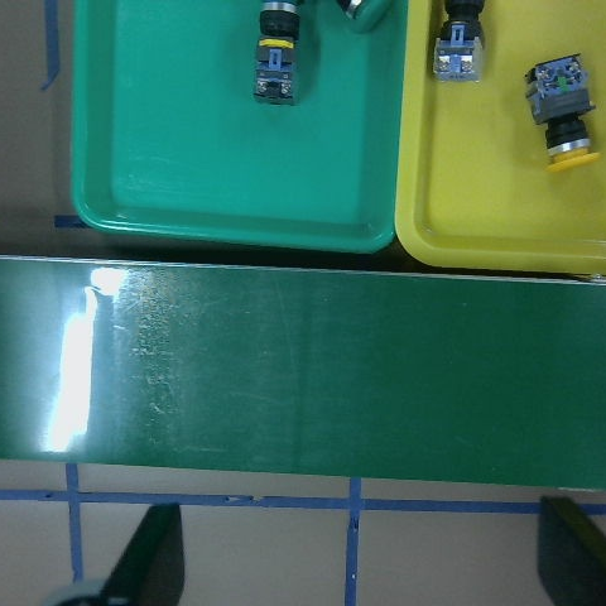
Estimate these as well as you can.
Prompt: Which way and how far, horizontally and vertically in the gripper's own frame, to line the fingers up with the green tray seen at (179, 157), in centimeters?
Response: Left: 11.8 cm, then up: 13.8 cm

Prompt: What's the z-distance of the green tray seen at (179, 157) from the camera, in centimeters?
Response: 46.3 cm

